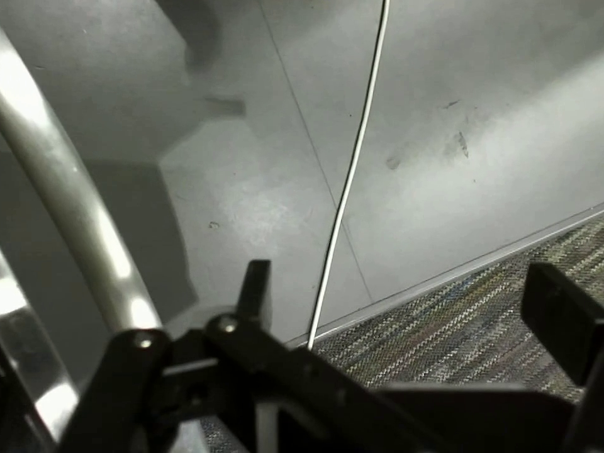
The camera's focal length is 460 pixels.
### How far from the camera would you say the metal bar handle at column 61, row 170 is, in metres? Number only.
0.231

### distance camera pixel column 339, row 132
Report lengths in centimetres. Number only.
87.2

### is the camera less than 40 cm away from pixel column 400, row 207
Nope.

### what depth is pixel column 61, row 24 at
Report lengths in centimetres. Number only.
76.5

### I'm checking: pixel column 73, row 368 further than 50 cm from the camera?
Yep.

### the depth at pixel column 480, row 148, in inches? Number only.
36.5

